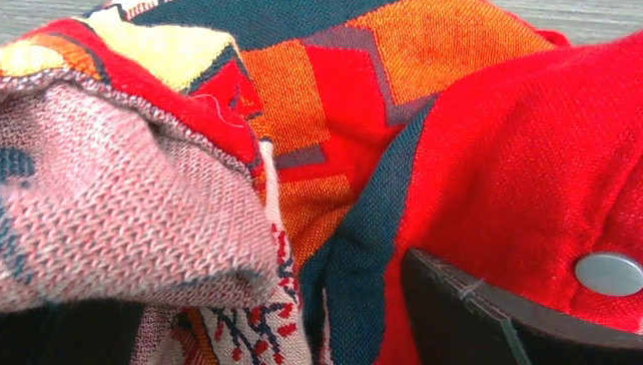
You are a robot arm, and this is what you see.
<question>distance from camera to the pillowcase at 479,144? Report lengths in m.</question>
<answer>The depth is 0.128 m.</answer>
<question>Hey, which is nearer the camera, the spot at pixel 183,350 or the spot at pixel 588,336?</question>
<answer>The spot at pixel 588,336 is closer.</answer>
<question>What's the 3D distance the spot at pixel 183,350 to the spot at pixel 472,353? Report lengths in m.</question>
<answer>About 0.080 m, straight-line.</answer>
<question>I want to know how far the spot at pixel 113,184 is from the camera. Report lengths in m.</question>
<answer>Somewhere near 0.068 m.</answer>
<question>Does the spot at pixel 472,353 or the spot at pixel 507,211 sit farther from the camera?</question>
<answer>The spot at pixel 507,211 is the farther one.</answer>
<question>What is the distance between the camera and the spot at pixel 588,178? Report lengths in m.</question>
<answer>Approximately 0.115 m.</answer>
<question>What is the distance between the camera and the spot at pixel 605,271? Report lengths in m.</question>
<answer>Roughly 0.117 m.</answer>
